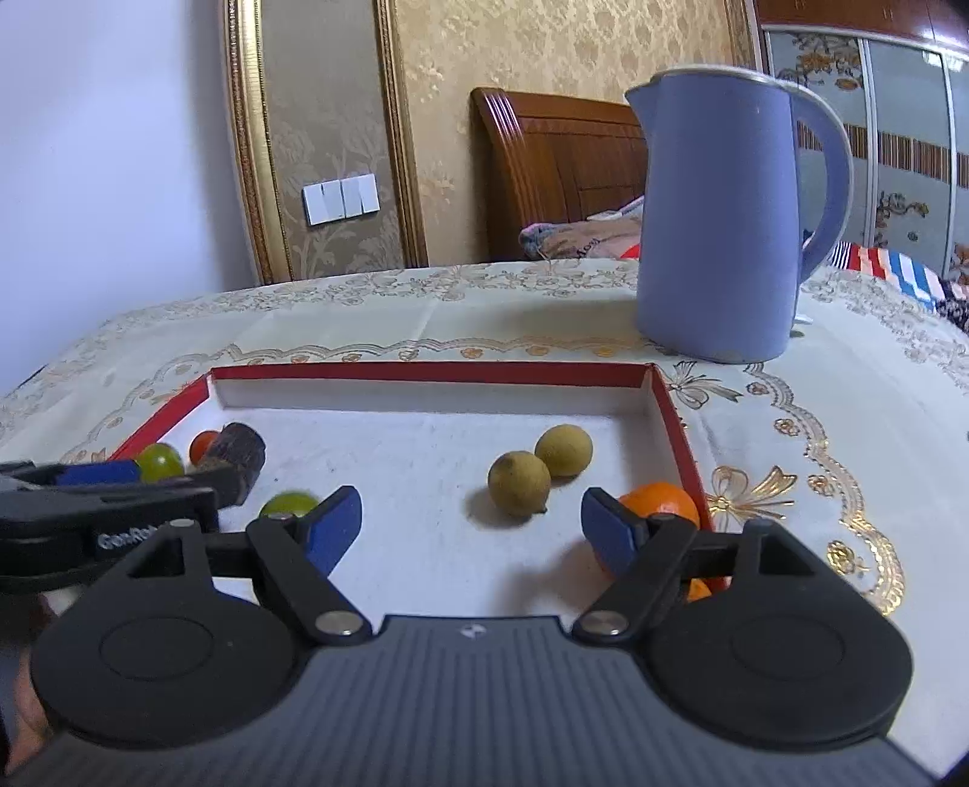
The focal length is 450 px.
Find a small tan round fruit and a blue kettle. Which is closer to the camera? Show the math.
Small tan round fruit: at (519, 482), depth ≈ 19.3 cm
Blue kettle: at (725, 261), depth ≈ 29.1 cm
Comparison: 19.3 < 29.1
Closer to the camera: small tan round fruit
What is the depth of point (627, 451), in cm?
23.6
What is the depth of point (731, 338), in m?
0.31
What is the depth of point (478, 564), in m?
0.18
